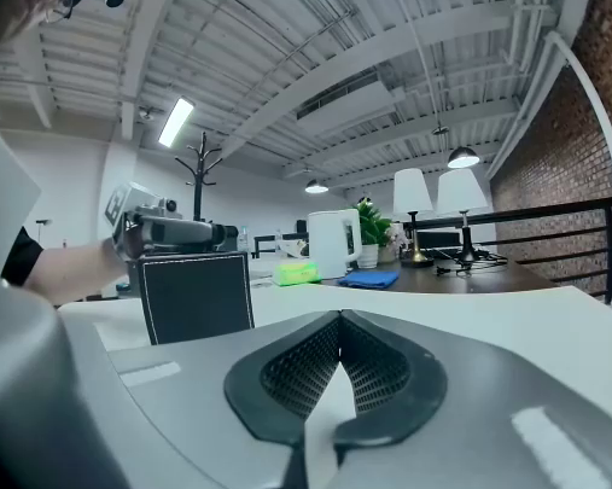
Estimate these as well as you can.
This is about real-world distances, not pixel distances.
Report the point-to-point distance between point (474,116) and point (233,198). 542 centimeters
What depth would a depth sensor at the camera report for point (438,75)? 146 centimeters
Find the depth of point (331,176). 542 centimeters
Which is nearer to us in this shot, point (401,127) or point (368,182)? Point (401,127)
